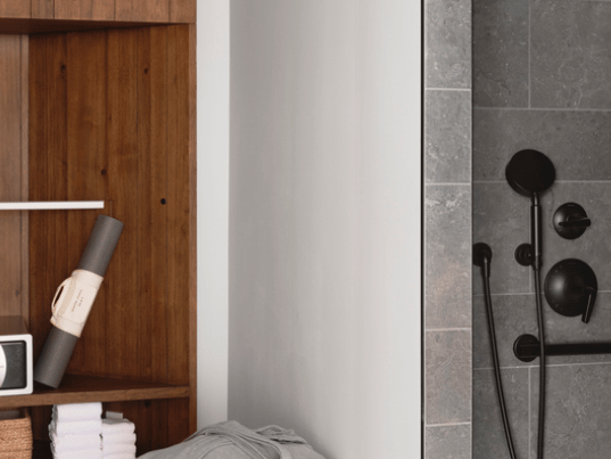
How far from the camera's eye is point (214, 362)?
3.16 meters

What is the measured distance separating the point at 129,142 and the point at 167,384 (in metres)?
0.86

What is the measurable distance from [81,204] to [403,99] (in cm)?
153

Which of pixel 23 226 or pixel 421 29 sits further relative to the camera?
pixel 23 226

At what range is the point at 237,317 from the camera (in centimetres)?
304

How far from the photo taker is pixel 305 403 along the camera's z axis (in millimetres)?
2353

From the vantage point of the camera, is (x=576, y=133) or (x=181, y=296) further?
(x=181, y=296)

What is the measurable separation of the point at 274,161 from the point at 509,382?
3.04 feet

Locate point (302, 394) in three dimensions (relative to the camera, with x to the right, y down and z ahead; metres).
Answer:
(-0.01, 0.45, 2.38)

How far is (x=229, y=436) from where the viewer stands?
215 cm

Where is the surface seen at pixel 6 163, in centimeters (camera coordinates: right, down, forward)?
(-111, -24, 320)

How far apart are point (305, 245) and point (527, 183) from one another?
62 centimetres

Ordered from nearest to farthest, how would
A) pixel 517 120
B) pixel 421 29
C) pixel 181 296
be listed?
pixel 421 29 → pixel 517 120 → pixel 181 296

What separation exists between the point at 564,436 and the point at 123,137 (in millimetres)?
1767

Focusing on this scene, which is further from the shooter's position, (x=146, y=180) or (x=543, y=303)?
(x=146, y=180)

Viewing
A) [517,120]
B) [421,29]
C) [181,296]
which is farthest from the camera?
[181,296]

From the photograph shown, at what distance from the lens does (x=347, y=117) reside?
6.74 feet

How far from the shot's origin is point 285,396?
8.32 feet

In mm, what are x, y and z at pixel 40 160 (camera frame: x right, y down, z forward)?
(-980, -256, 3197)

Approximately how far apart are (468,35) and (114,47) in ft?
5.53

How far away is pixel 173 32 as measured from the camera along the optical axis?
9.82 feet

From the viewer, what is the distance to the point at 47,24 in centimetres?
296

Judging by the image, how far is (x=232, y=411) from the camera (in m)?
3.10
